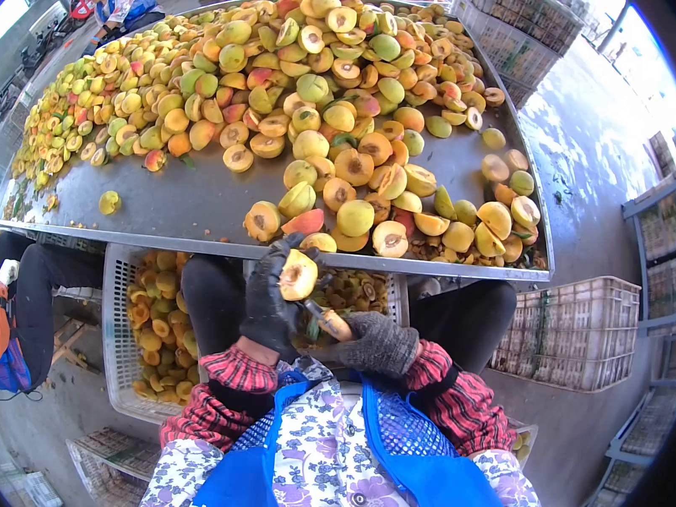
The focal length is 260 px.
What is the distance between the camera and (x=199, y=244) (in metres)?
0.394

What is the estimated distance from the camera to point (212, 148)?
0.496 meters

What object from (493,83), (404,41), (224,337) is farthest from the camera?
(493,83)

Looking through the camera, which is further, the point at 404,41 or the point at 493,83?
the point at 493,83

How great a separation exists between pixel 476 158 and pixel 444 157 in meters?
0.096

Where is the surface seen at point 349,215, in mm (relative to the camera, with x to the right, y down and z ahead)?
(18, -60, 408)

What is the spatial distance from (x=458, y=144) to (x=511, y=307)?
384 mm

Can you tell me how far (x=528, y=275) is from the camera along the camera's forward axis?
0.412 meters

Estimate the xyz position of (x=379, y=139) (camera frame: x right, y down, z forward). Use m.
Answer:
(0.082, -0.215, 0.456)

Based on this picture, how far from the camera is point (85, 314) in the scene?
2.303 ft

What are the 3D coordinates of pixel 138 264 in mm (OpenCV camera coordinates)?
(-664, 41, 685)

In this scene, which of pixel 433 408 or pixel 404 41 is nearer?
pixel 433 408

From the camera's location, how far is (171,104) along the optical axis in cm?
42.9

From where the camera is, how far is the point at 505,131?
1.830 ft

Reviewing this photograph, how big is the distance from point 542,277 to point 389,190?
37.7cm

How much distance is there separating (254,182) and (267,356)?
13.39 inches

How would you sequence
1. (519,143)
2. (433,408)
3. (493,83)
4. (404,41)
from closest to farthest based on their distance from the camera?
(433,408) → (404,41) → (519,143) → (493,83)

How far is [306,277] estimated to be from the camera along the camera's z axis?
335 mm

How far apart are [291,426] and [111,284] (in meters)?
0.701

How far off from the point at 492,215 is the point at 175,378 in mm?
846

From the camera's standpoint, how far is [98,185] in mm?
461

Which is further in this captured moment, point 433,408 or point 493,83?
point 493,83

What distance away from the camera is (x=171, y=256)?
1.942ft
